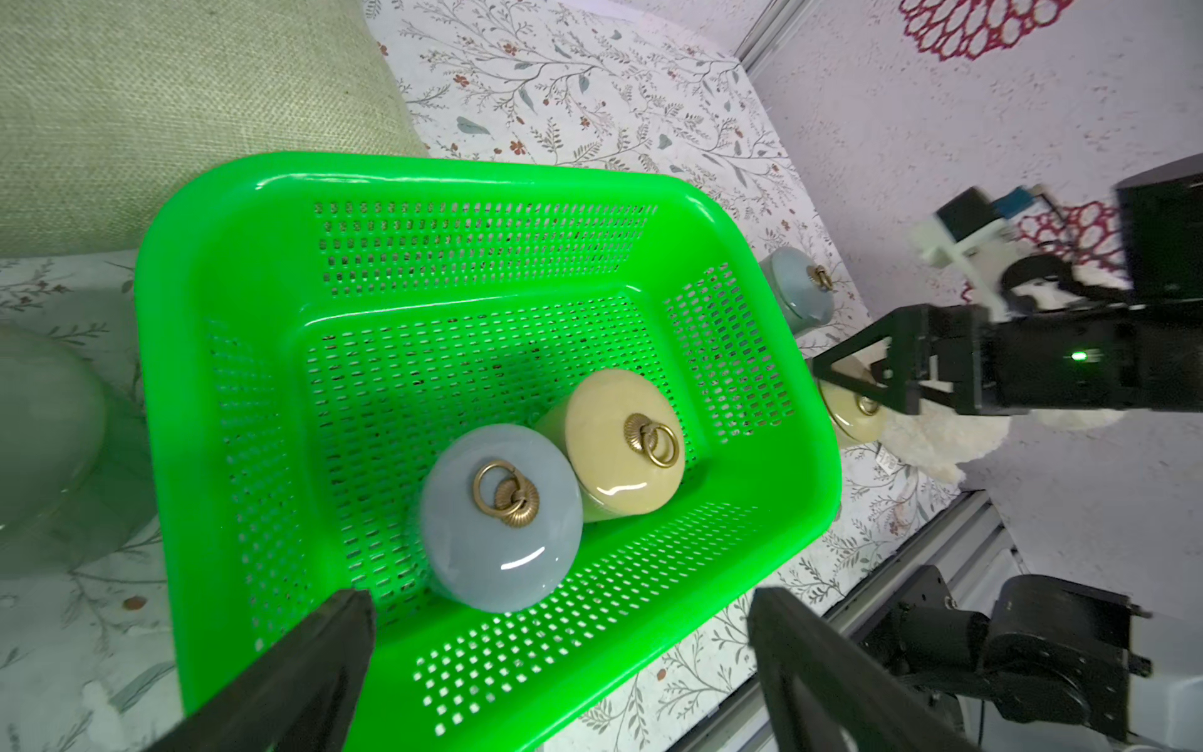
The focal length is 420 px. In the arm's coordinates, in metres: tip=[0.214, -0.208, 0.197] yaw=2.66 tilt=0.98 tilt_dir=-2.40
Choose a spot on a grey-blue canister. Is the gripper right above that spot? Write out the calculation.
Grey-blue canister: pixel (502, 521)
Where the gripper would land: (471, 597)
Error right in the picture ≈ 0.009 m
Error up in the picture ≈ 0.027 m
Picture right, in the arm's axes = (cos(yaw), sin(yaw)) = (cos(2.66), sin(2.66)) = (-0.886, 0.463)
Picture up, in the arm's axes = (-sin(yaw), cos(yaw)) = (-0.463, -0.886)
Move = error right × picture right + error up × picture up = 0.009 × (-0.886, 0.463) + 0.027 × (-0.463, -0.886) = (-0.020, -0.020) m
Goal = tip + move = (0.214, -0.208) + (-0.020, -0.020) = (0.194, -0.228) m
Length of the move = √((-0.020)² + (-0.020)²) = 0.028 m
Lined up (within 0.02 m)? 0.028 ≥ 0.02, so no
